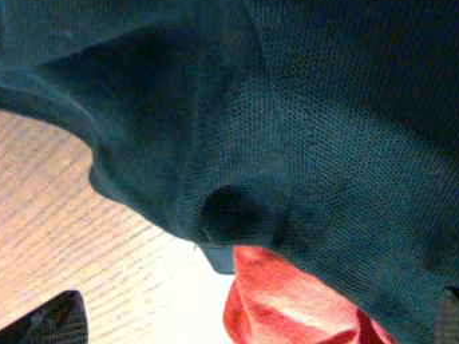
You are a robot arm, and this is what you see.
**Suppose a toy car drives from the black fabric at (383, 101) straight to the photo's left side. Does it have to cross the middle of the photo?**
yes

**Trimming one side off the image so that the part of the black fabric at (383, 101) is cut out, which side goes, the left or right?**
right

